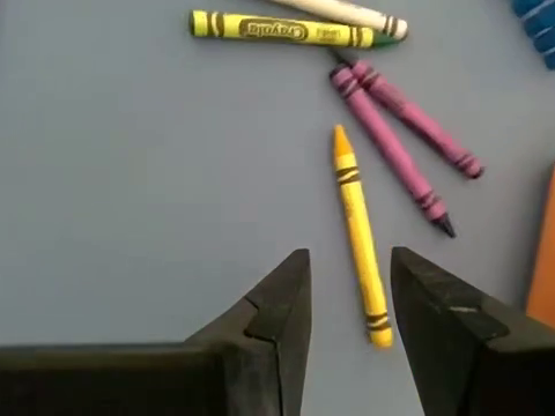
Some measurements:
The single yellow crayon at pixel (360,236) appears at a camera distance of 0.151 meters.
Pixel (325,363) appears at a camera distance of 0.146 meters.
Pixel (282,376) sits 0.063 meters from the camera.
